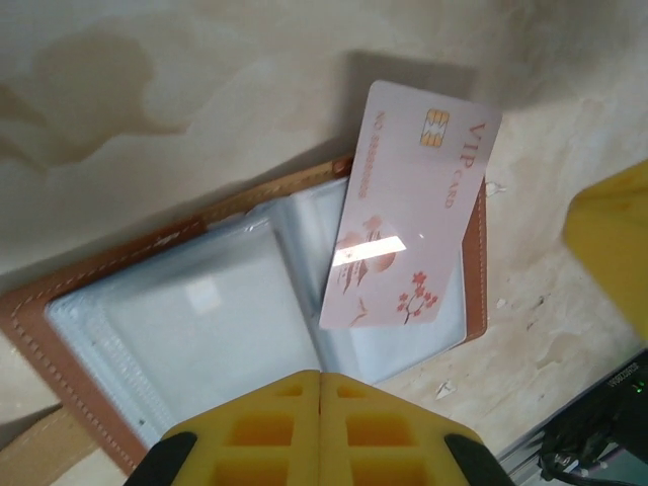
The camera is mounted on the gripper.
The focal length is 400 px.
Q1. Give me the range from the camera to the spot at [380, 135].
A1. Approx. 12.3 centimeters

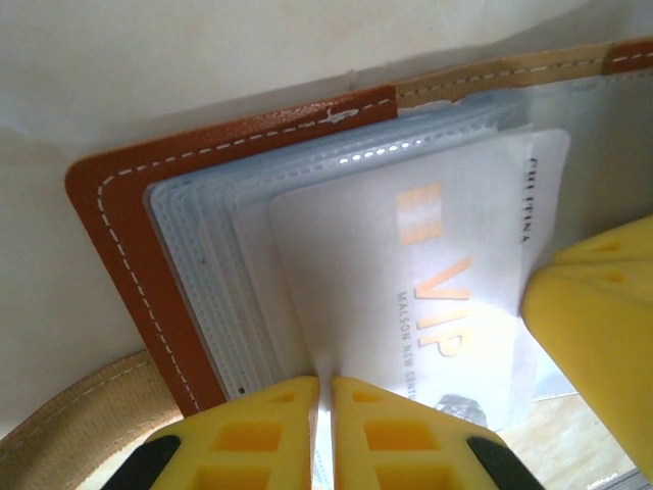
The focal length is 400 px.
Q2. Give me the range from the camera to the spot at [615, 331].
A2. Approx. 6.9 centimeters

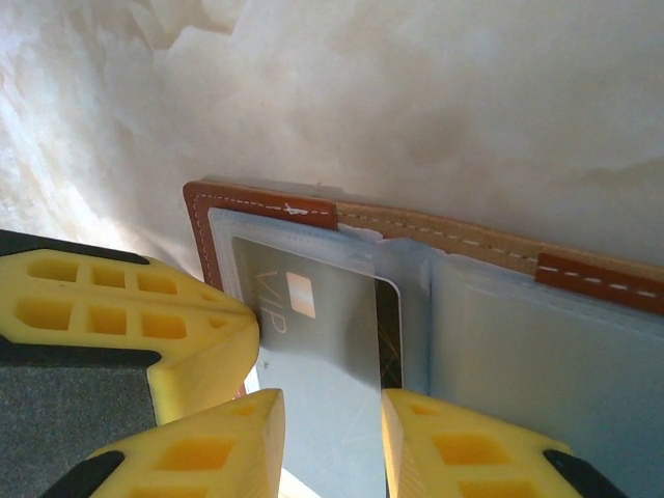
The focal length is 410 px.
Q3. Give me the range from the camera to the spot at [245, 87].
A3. Approx. 9.8 centimeters

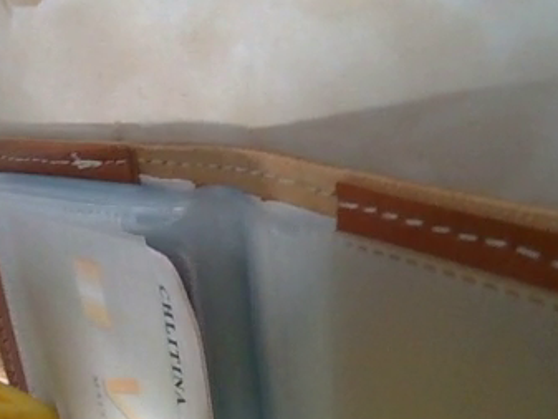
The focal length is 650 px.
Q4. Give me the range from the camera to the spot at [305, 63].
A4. Approx. 8.3 centimeters

